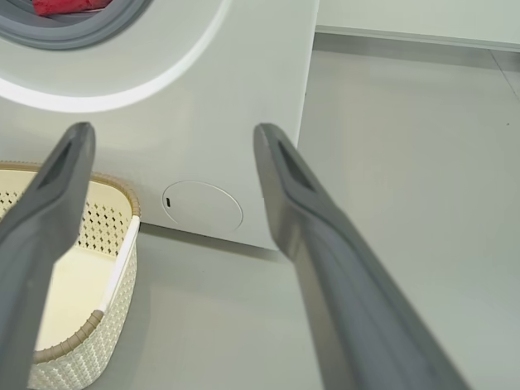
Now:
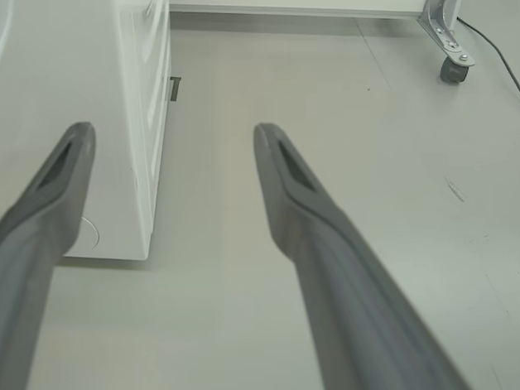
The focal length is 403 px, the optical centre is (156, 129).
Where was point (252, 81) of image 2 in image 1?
[380, 103]
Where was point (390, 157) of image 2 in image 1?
out of view
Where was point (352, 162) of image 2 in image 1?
[488, 192]
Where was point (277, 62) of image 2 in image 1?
[406, 87]
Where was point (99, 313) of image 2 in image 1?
[232, 290]
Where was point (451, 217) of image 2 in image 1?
out of view
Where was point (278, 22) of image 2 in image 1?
[407, 49]
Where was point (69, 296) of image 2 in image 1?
[203, 271]
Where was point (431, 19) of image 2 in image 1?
out of view
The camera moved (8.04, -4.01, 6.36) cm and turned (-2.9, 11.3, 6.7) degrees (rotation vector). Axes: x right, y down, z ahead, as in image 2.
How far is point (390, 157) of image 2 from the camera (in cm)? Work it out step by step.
Same point in image 1: out of view, so can't triangulate
Depth ≈ 61.9 cm
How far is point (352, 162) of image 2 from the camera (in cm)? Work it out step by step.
Same point in image 1: (488, 192)
Lens distortion: too large to triangulate
Depth ≈ 61.7 cm
